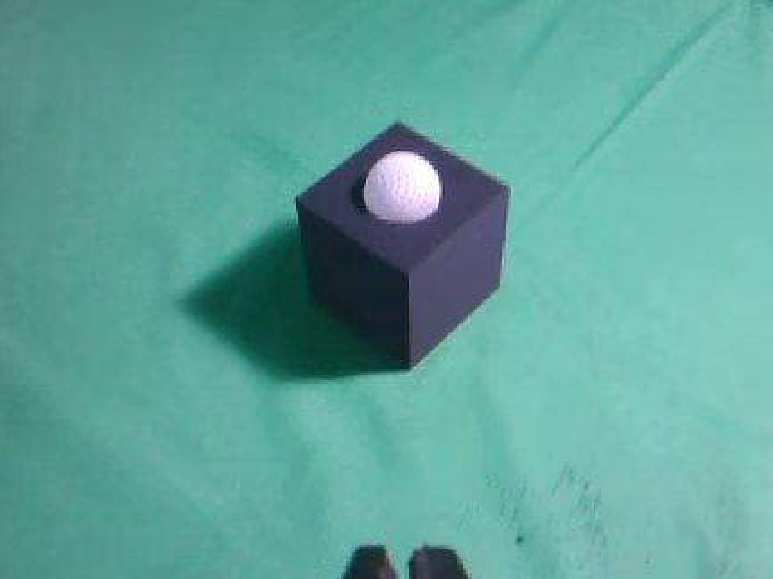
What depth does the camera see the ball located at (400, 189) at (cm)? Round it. 44 cm
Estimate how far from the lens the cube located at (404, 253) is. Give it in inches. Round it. 17 in
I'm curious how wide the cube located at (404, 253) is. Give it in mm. 117 mm
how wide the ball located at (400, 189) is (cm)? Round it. 4 cm
